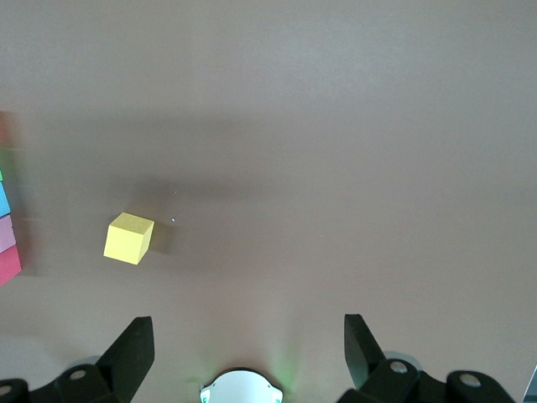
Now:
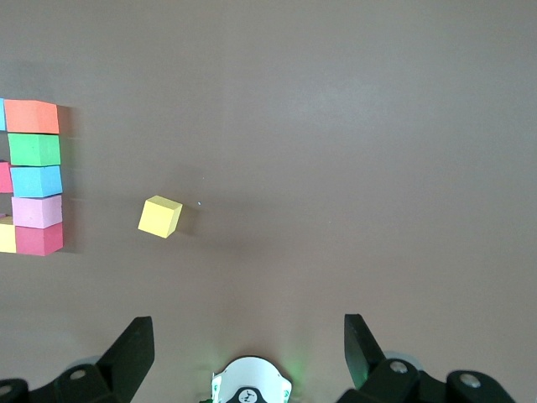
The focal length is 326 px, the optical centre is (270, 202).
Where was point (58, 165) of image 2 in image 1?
[1, 182]
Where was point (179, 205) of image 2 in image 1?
[151, 223]
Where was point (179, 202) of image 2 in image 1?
[151, 219]
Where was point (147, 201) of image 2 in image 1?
[111, 226]
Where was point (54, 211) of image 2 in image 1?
[5, 233]
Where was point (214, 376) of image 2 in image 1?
[202, 388]
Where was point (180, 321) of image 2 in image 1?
[163, 338]
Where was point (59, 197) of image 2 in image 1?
[9, 218]
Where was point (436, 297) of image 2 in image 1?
[433, 306]
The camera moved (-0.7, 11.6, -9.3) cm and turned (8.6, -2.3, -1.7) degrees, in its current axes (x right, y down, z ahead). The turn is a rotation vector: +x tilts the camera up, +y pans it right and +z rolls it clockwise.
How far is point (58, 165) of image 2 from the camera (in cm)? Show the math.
In image 1: (1, 182)
Lens distortion: small
Without the rotation = (1, 182) rotated by (-8.6, 2.3, 1.7) degrees = (22, 223)
Disparity in y = 223 - 165 = 58 px
Pixels from centre = 223 - 202 = 21 px
Depth = (focal length · move down - pixels from centre · move ahead) / disparity = (326 · 11.6 - 21 · (-9.3)) / 58 = (3781.6 - (-195.3)) / 58 = 3976.9 / 58 = 68.6 cm
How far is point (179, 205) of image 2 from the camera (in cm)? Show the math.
In image 1: (151, 223)
Lens distortion: small
Without the rotation = (151, 223) rotated by (-8.6, 2.3, 1.7) degrees = (162, 269)
Disparity in y = 269 - 205 = 64 px
Pixels from centre = 269 - 202 = 67 px
Depth = (focal length · move down - pixels from centre · move ahead) / disparity = (326 · 11.6 - 67 · (-9.3)) / 64 = (3781.6 - (-623.1)) / 64 = 4404.7 / 64 = 68.8 cm
